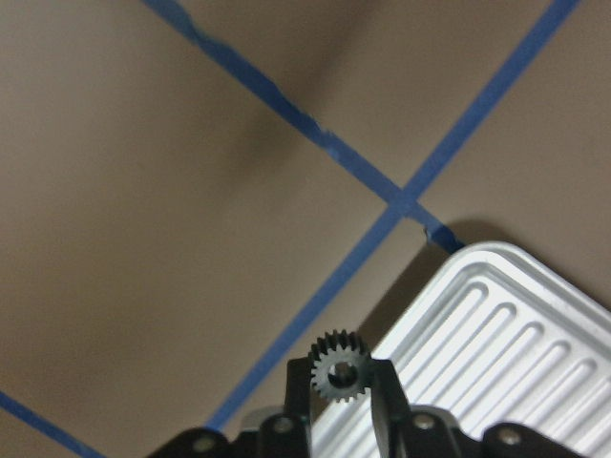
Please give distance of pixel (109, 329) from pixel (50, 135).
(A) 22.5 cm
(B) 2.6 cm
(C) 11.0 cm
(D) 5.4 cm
C
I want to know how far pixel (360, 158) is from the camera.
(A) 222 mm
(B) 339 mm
A
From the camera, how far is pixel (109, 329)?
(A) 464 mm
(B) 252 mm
B
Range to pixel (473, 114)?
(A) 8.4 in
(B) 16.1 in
A
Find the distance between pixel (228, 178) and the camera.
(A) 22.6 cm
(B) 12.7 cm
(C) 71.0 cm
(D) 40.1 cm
A
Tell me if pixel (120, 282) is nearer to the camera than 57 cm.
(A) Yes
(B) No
A
